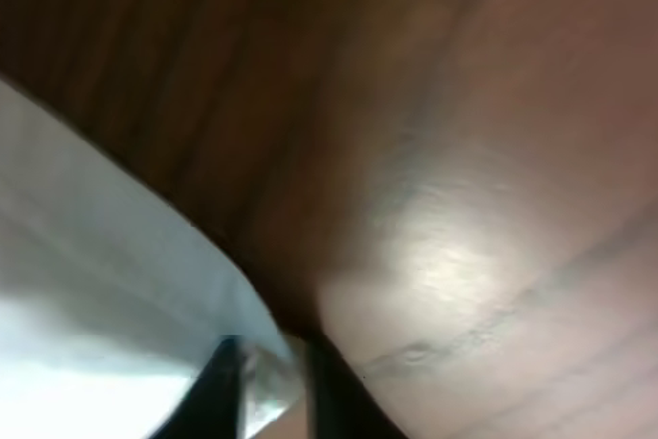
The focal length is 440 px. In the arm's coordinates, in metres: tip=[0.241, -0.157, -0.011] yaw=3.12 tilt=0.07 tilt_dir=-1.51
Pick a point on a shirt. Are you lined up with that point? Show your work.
Shirt: at (6, 278)
Spot straight below the gripper: (272, 367)
Offset right in the image ≈ -0.054 m
Offset up in the image ≈ 0.021 m
Image right, in the arm's axes = (cos(yaw), sin(yaw)) = (cos(3.12), sin(3.12)) = (-1.000, 0.022)
Image up, in the arm's axes = (-sin(yaw), cos(yaw)) = (-0.022, -1.000)
Move = offset right * image right + offset up * image up = -0.054 * (-1.000, 0.022) + 0.021 * (-0.022, -1.000) = (0.054, -0.022) m
Target = tip + move = (0.241, -0.157) + (0.054, -0.022) = (0.295, -0.179) m
Length of the move = sqrt(0.054^2 + (-0.022)^2) = 0.058 m
Lined up (within 0.02 m)? 0.058 >= 0.02, so no
